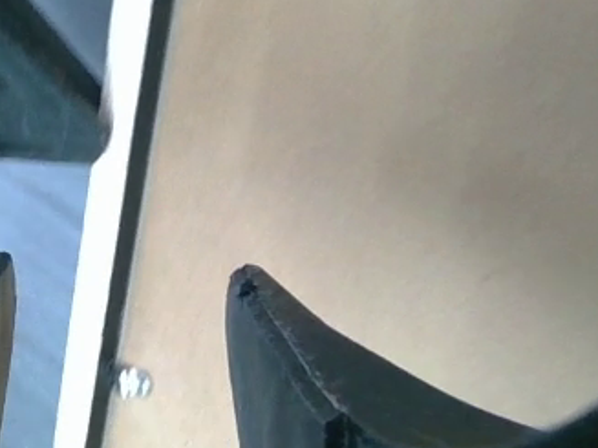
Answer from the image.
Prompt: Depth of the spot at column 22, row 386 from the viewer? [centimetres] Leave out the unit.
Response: 31.3

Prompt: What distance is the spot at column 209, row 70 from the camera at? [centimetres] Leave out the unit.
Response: 21.7

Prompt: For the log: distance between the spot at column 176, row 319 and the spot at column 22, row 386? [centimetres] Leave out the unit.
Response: 10.7

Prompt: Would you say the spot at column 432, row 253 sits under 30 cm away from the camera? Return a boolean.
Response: True

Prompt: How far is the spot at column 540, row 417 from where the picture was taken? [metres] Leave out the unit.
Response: 0.182

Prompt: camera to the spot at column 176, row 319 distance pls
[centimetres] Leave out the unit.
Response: 24.6

